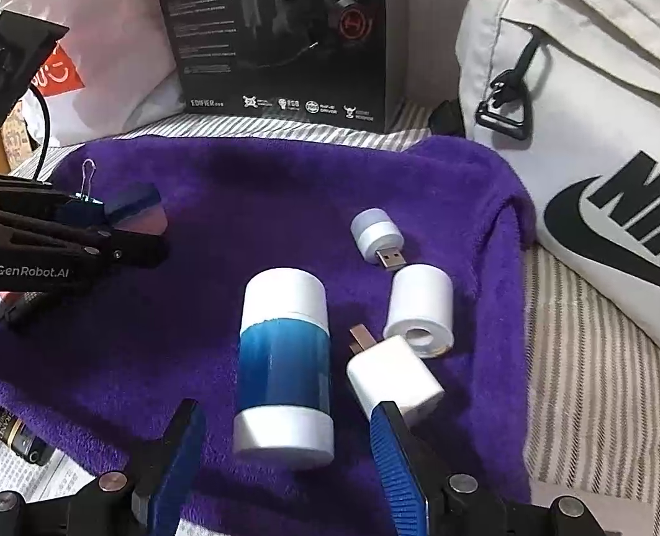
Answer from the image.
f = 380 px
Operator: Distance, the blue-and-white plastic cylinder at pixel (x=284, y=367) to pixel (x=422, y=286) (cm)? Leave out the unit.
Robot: 7
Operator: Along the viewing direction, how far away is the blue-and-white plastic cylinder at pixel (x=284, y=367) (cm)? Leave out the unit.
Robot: 13
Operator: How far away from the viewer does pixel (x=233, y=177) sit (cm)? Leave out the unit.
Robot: 25
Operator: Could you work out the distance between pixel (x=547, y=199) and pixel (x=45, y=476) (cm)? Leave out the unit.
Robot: 30
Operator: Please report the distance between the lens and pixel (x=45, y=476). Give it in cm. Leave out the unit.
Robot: 12
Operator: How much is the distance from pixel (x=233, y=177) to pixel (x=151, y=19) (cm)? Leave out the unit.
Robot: 21
